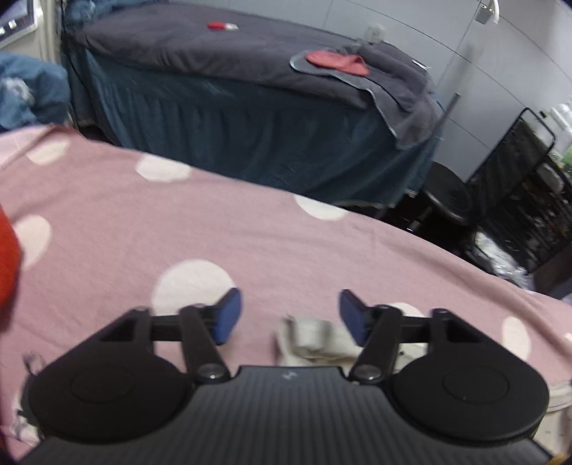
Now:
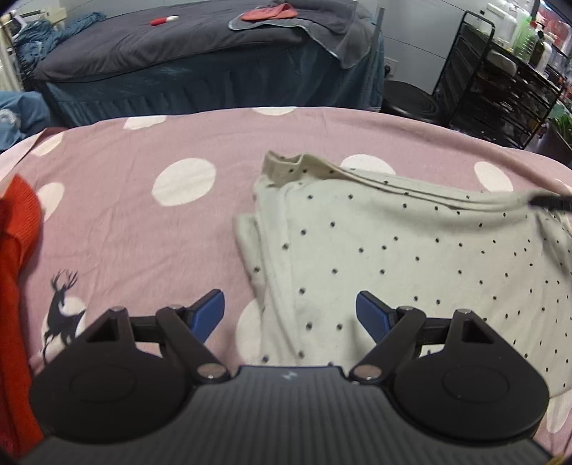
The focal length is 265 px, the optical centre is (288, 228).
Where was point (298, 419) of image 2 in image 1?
on the gripper
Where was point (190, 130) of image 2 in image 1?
[215, 210]
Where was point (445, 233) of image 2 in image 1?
hidden
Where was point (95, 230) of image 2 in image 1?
[80, 320]
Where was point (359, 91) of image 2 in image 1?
[403, 173]
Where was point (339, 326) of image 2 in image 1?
out of view
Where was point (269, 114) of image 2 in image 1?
[313, 214]
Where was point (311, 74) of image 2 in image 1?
[361, 145]
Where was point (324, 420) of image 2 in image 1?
on the gripper
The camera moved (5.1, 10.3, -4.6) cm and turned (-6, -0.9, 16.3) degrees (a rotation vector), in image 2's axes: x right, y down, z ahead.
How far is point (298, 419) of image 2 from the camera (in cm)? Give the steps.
In image 1: it moves with the camera, so can't triangulate
Depth ≈ 4.4 cm
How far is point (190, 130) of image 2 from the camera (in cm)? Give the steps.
In image 1: (215, 210)
Lens distortion: too large to triangulate
Depth ≈ 31.1 cm
